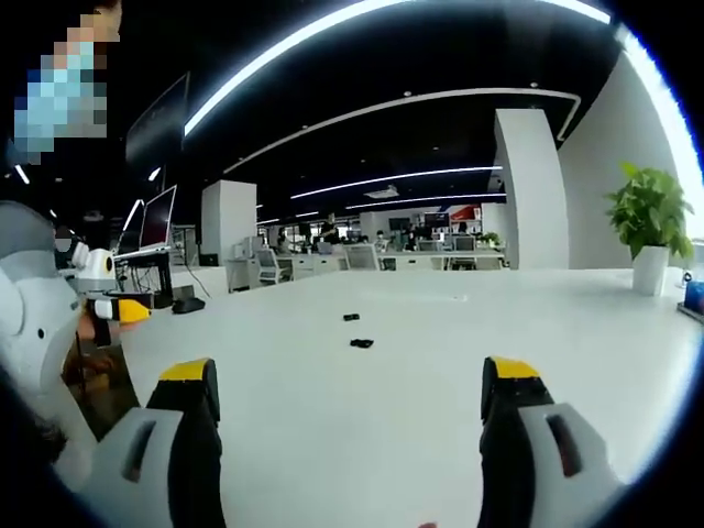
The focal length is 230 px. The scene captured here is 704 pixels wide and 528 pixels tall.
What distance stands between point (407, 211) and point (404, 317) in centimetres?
527.5

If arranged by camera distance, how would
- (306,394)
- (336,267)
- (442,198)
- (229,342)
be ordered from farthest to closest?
(442,198)
(336,267)
(229,342)
(306,394)

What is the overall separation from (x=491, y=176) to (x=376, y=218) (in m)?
3.085

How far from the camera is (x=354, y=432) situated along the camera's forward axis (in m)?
0.148

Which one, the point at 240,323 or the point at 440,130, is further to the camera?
the point at 440,130

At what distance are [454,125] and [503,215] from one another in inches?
96.01

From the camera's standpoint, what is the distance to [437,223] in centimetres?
510.3

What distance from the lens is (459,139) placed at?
3600 millimetres

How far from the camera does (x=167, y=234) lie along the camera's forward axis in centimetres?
67.1

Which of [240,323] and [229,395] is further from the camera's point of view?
[240,323]

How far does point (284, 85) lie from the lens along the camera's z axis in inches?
88.40

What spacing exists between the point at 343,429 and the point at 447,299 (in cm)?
46.8

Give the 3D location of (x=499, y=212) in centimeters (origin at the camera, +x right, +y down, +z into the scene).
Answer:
(342.0, -118.1, 447.6)

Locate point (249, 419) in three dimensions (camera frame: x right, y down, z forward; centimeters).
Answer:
(-9.1, 13.8, 15.8)

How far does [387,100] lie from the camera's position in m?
2.559

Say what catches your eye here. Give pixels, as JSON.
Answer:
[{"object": "plant", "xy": [651, 224]}]

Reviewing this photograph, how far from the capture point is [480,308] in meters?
0.439

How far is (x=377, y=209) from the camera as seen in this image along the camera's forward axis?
18.319ft
